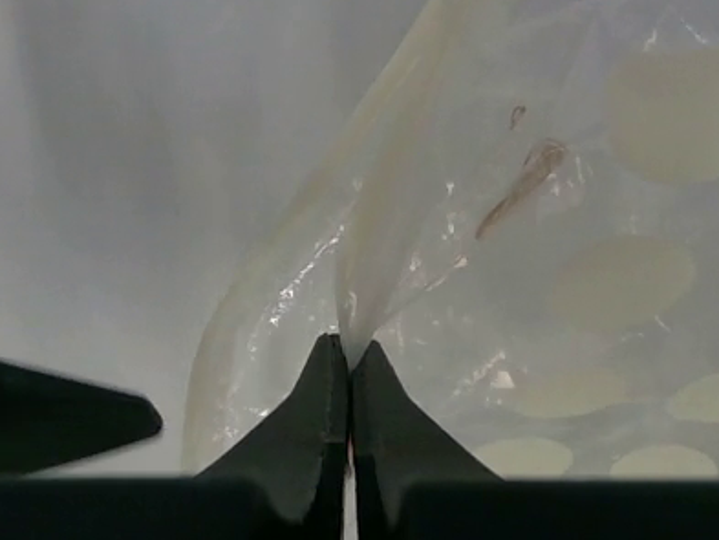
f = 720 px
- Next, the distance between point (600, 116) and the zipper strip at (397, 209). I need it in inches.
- 3in
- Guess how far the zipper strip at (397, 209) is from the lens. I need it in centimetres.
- 27cm
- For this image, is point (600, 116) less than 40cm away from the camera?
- Yes
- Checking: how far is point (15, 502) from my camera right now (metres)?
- 0.03m
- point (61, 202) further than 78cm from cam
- No
